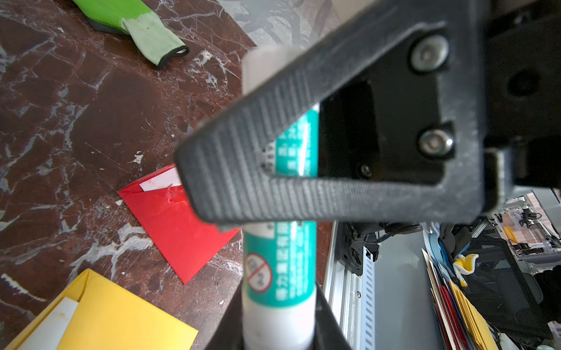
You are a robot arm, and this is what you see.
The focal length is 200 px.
How far off is pixel (230, 287) from whoever took this picture?

9.0 inches

What's nearer the camera in this picture, pixel (490, 148) or pixel (112, 184)?

Pixel (490, 148)

If I drew a straight line from pixel (53, 128) to pixel (112, 184), how long would it be?

2.7 inches

Pixel (230, 65) is further than pixel (178, 284) by how much?

7.8 inches

What is the direct line distance between pixel (230, 287) and pixel (178, 284)?

2.3 inches

Camera-to-pixel (84, 198) range?

7.1 inches

What's the camera depth reading for pixel (53, 128)?

7.4 inches

